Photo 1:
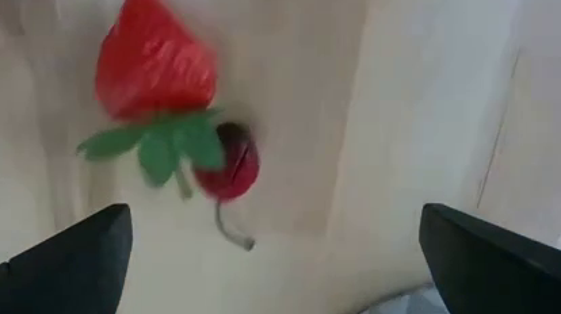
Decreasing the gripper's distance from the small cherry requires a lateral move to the left.
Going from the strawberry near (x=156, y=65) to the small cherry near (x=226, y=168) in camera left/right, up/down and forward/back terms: 16 mm right, 27 mm down and 26 mm forward.
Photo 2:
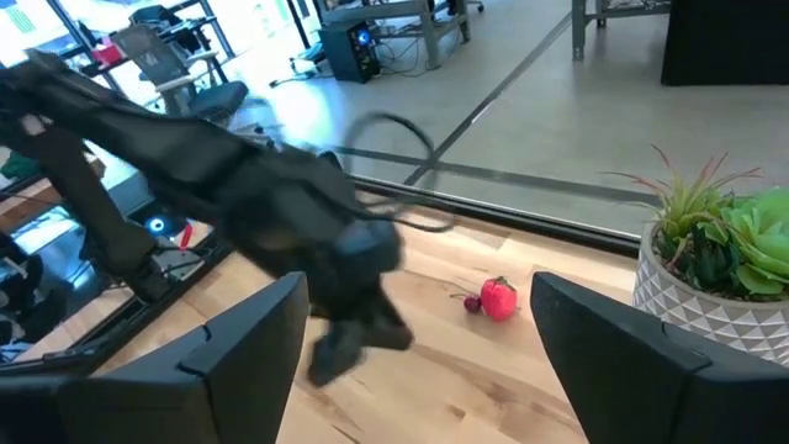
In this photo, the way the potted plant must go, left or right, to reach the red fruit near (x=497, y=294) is left.
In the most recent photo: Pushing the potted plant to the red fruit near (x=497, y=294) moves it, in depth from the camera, farther
